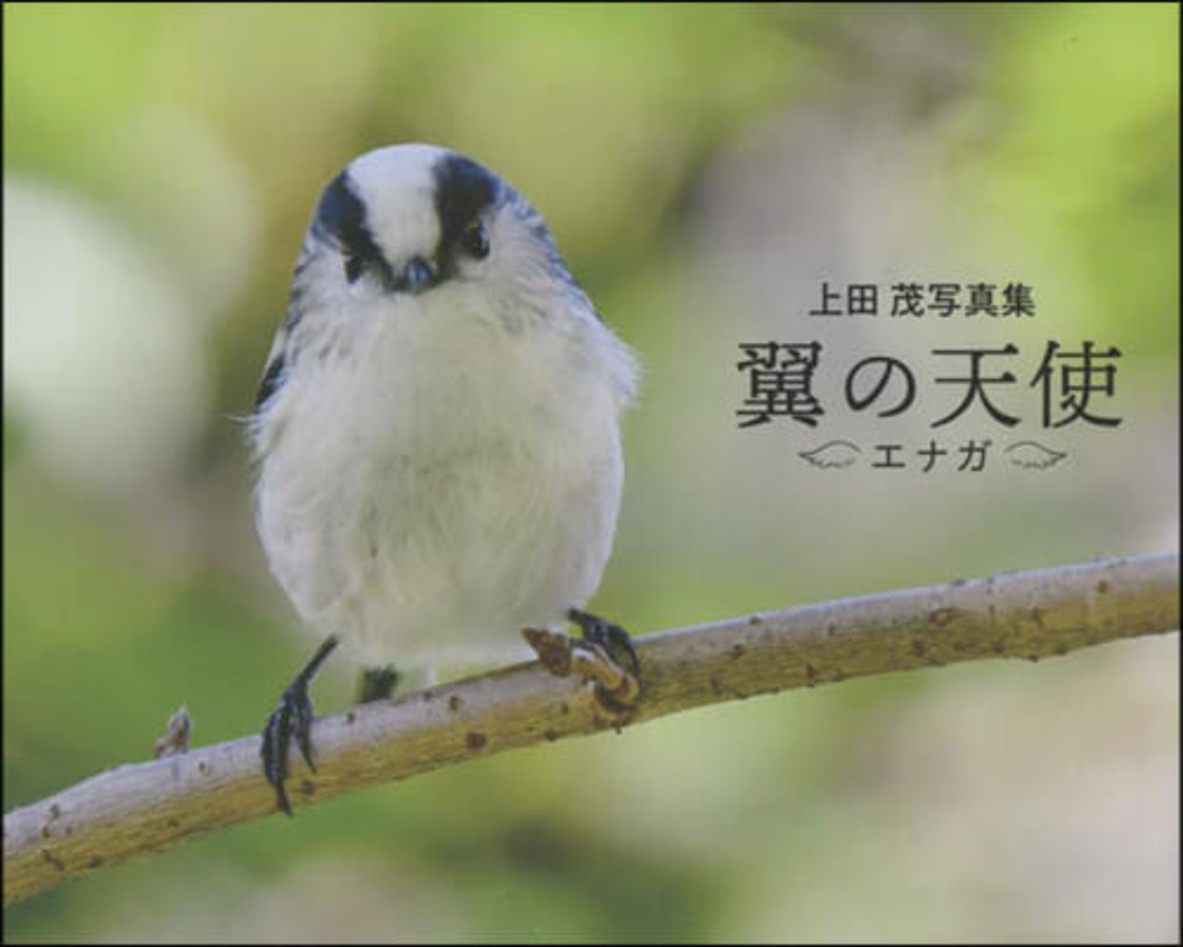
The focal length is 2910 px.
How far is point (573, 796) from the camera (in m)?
0.346
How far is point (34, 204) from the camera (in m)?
0.356
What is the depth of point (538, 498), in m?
0.327
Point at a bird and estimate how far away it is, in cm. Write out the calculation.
Pixel: (434, 434)
Edges: (287, 813), (453, 155)
Span in pixels = √((453 - 287)² + (813 - 155)²) = 679 px
True span ≈ 7.6 cm
Depth = focal length × true span / span in pixels = 2910 × 7.6 / 679 = 32.6 cm
